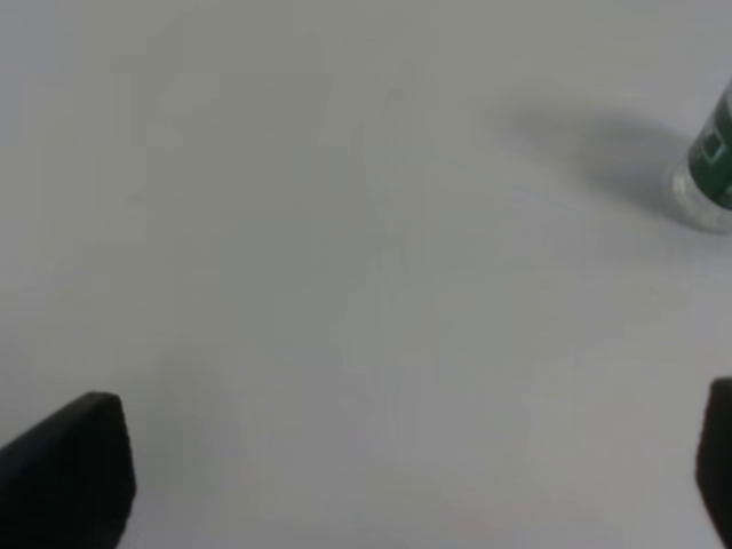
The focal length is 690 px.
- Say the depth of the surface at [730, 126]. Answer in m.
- 0.323 m
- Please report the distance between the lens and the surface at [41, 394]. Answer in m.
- 0.351 m
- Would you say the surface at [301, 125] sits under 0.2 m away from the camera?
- no
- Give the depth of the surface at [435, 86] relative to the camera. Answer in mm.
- 446 mm
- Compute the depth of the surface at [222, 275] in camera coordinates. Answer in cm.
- 38.1 cm
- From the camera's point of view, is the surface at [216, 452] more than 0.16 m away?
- yes
